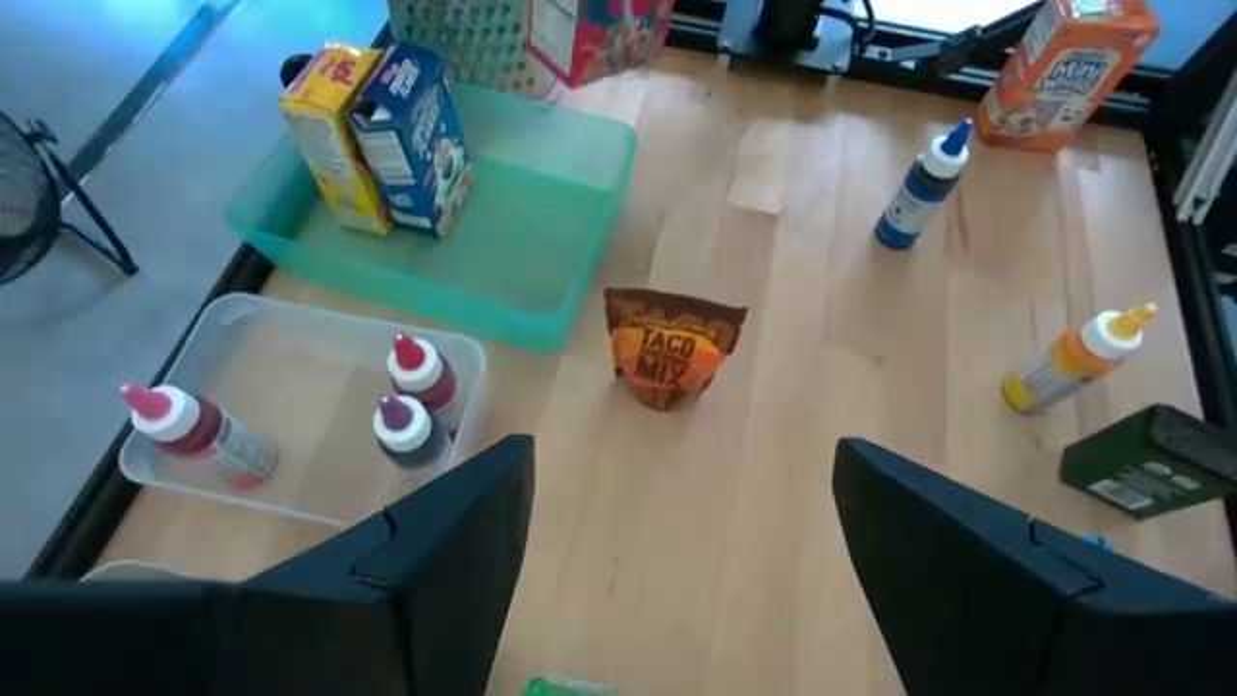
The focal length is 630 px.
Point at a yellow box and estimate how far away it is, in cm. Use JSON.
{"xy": [316, 99], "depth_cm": 40.0}
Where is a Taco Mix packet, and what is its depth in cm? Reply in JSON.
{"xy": [671, 329], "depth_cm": 36.6}
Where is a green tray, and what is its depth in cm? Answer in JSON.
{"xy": [491, 281], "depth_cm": 48.8}
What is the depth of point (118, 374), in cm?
135.1
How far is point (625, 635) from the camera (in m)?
0.38
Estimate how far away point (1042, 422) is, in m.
0.45
